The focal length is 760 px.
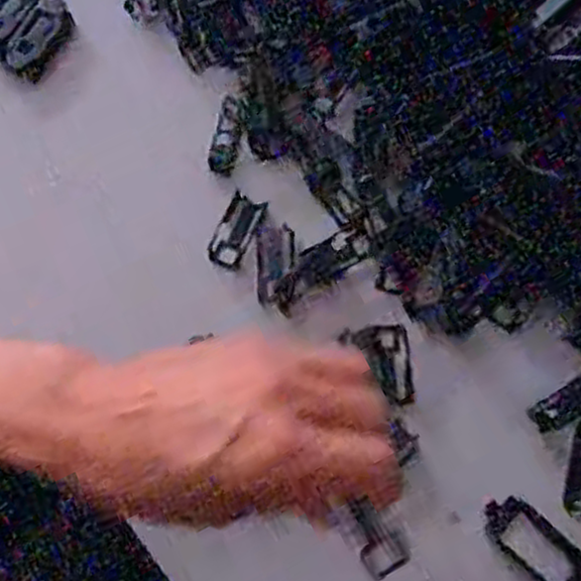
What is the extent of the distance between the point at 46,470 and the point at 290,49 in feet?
0.848

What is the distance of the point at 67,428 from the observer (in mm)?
274

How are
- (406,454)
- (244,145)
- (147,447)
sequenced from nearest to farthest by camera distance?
(147,447)
(406,454)
(244,145)

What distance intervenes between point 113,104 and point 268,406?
0.232 m

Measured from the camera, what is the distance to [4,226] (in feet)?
1.367

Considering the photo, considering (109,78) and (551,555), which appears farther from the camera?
(109,78)

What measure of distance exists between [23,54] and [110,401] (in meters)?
0.232

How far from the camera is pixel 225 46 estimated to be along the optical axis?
42.1 cm

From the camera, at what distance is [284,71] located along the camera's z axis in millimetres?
413

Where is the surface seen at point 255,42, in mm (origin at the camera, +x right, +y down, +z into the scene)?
(-20, -139, 417)

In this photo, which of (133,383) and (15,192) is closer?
(133,383)

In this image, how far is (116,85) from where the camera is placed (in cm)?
42.2

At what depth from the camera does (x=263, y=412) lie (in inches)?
10.42

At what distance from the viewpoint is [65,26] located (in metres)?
0.420

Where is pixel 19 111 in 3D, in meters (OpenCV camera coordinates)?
(-0.153, -0.101, 0.414)

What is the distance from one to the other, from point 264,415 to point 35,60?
0.263 m

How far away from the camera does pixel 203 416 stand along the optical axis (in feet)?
0.879

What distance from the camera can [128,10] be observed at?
42.4 cm

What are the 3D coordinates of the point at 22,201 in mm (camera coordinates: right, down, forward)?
(-151, -50, 417)

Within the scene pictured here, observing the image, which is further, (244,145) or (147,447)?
(244,145)

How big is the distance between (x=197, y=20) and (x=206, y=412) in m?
0.253

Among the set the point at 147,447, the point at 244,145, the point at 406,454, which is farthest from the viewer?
the point at 244,145

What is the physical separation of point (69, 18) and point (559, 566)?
0.377 m
